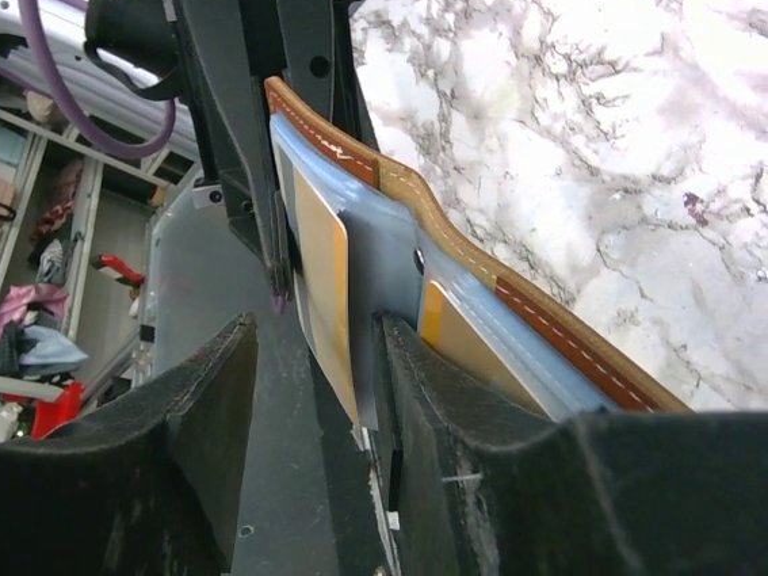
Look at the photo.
So is the tan-yellow card at 444,328 left of the fingers, or right of them?
Answer: From what I can see, right.
Align with the leather cover at 600,362: left or right?
Answer: Right, that's it.
